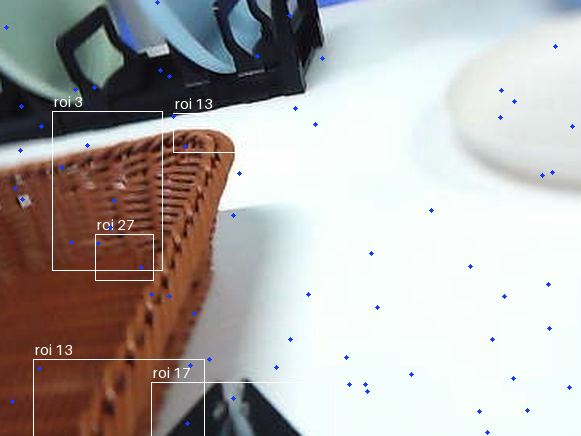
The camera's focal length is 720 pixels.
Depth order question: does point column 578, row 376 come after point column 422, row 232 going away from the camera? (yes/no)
no
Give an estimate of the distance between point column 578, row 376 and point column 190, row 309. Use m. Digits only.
0.161
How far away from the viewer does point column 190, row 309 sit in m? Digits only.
0.325
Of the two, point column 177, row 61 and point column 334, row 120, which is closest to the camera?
point column 334, row 120
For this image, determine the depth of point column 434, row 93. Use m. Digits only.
0.511
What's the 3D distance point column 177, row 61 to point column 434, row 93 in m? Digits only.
0.212
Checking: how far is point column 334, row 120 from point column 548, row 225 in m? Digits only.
0.204
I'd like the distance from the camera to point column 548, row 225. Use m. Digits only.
0.345
